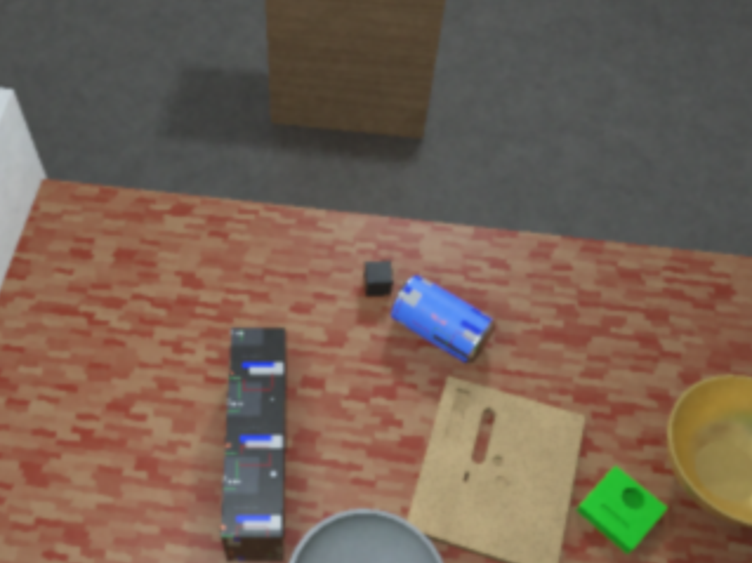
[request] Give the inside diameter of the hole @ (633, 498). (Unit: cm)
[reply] about 2.7 centimeters
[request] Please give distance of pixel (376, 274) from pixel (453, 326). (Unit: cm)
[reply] about 13.4 centimeters
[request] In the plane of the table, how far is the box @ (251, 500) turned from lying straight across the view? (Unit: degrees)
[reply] about 88°
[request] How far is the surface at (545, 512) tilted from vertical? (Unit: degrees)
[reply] about 90°
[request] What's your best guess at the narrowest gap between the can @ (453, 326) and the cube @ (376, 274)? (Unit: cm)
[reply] about 2.0 centimeters
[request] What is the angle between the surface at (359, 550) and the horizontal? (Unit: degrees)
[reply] about 28°
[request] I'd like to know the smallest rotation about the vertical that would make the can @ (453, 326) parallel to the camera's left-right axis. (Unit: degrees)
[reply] about 34°
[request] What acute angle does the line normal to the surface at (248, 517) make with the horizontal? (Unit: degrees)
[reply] about 90°
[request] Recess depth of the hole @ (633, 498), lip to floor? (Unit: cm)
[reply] about 1.6 centimeters
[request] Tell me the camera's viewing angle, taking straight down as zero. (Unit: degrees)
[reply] about 34°
